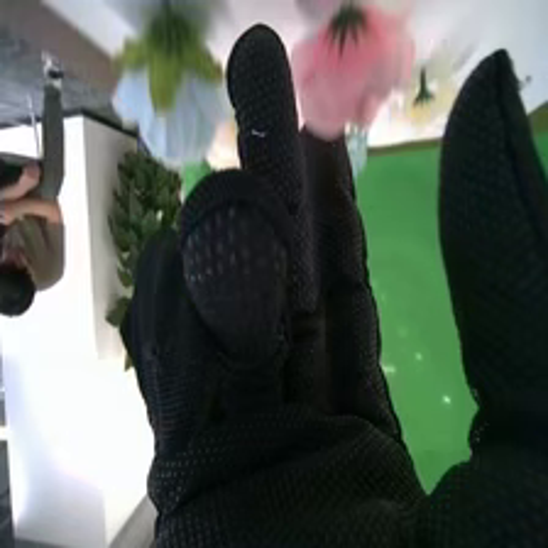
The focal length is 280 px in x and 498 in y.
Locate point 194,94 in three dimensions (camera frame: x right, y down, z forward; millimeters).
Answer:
(-33, -40, 110)

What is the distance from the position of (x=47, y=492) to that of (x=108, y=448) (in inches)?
22.21

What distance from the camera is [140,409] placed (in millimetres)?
2918

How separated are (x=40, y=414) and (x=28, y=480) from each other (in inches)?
14.73

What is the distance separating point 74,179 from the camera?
2389mm

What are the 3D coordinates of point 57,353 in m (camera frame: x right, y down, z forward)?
(-1.973, 0.413, 2.464)

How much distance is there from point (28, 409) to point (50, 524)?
62.7 cm

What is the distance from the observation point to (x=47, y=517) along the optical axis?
2518 mm

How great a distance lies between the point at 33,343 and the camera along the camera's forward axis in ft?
8.125

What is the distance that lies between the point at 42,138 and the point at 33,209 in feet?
0.832

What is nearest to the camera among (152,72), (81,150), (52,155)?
(152,72)

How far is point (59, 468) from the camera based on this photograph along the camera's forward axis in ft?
8.190

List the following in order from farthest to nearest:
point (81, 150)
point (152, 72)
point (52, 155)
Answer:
point (81, 150), point (52, 155), point (152, 72)

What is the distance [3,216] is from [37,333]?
112.6cm

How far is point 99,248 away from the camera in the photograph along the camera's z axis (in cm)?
248.7

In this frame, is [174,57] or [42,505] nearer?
[174,57]

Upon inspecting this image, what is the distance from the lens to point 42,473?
251.1 cm

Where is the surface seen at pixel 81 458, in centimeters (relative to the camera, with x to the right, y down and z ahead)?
(-176.4, 95.2, 248.1)

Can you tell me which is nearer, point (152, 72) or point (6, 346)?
point (152, 72)

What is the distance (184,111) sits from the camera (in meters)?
0.109

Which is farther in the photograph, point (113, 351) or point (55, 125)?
point (113, 351)

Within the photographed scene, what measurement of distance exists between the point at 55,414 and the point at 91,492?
52.1 centimetres

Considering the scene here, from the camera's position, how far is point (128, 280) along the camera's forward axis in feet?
8.823
